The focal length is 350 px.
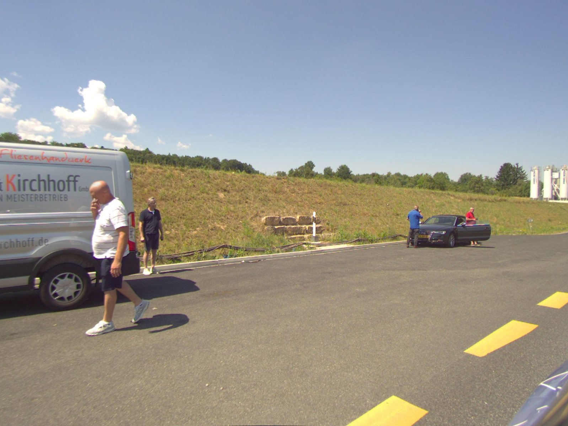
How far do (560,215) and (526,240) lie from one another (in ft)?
113

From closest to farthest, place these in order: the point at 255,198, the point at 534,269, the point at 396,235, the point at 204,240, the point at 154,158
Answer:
the point at 534,269 < the point at 204,240 < the point at 154,158 < the point at 255,198 < the point at 396,235

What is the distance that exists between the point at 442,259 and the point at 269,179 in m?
10.0

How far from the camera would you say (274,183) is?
18686 millimetres

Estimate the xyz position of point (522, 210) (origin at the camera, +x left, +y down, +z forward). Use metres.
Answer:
(-25.00, -0.23, 38.18)

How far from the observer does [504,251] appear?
1355 cm

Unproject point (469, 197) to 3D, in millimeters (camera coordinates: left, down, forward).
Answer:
(-17135, -1429, 33400)

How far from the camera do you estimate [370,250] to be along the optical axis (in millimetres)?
13644

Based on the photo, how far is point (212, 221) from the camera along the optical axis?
13.3m

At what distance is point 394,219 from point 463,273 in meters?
13.1

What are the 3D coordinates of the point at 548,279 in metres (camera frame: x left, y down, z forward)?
(-5.81, 1.40, 8.03)

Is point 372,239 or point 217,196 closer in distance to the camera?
point 217,196

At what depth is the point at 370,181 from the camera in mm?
24875

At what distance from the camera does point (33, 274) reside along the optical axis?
5.22 metres

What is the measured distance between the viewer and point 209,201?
1452 centimetres

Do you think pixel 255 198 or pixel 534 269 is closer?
pixel 534 269

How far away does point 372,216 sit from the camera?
66.6ft

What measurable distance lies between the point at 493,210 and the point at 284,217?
25150 millimetres

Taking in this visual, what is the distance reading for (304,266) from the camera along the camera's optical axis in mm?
9565

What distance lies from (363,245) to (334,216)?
141 inches

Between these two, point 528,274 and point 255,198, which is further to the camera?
point 255,198

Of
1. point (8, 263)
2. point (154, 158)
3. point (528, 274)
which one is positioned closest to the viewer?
point (8, 263)

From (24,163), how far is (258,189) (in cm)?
1257
